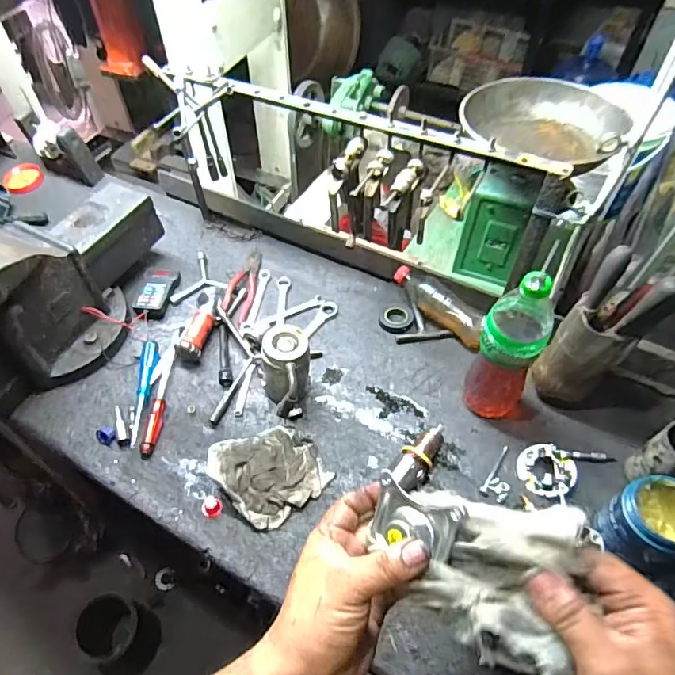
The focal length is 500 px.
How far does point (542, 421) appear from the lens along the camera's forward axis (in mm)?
794

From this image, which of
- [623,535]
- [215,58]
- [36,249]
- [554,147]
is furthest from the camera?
[215,58]

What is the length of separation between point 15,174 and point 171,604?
1212 mm

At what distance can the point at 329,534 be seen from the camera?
0.39 meters

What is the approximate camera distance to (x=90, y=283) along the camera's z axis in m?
0.84

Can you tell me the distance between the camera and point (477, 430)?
0.79m

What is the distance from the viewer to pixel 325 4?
8.145 ft

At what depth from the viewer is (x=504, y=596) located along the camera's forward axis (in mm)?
326

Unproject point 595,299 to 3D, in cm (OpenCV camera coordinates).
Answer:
(32.8, -4.6, 68.9)

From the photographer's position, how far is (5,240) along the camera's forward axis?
28.57 inches

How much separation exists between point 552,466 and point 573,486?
3.8 cm

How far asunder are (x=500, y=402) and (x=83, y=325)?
0.71 m

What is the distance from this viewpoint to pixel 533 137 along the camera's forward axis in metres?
0.91

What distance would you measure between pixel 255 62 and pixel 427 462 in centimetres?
112.2

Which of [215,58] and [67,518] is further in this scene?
[67,518]

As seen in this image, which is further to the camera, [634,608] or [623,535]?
[623,535]

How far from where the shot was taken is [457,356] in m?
0.87

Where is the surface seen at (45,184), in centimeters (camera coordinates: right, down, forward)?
(-71.8, -37.2, 118.9)

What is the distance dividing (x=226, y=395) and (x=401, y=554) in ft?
1.72

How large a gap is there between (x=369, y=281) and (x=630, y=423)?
1.590 ft

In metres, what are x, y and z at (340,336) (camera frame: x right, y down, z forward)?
(0.002, 0.000, 0.906)

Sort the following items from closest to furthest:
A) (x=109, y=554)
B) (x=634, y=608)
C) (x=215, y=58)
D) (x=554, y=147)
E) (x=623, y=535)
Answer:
(x=634, y=608) < (x=623, y=535) < (x=554, y=147) < (x=215, y=58) < (x=109, y=554)

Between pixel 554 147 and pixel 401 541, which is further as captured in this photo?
pixel 554 147
